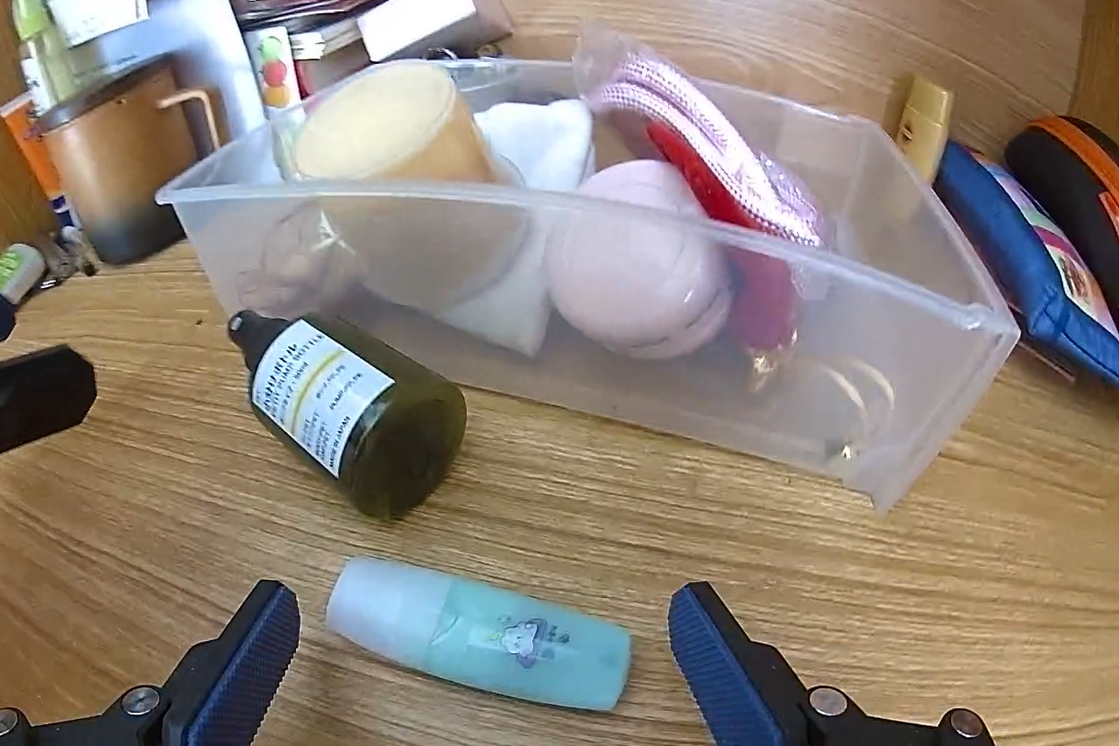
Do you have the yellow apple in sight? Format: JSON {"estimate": false}
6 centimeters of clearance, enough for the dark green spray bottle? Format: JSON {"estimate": true}
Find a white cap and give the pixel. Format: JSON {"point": [384, 609]}
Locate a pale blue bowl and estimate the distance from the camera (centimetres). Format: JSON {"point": null, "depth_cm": null}
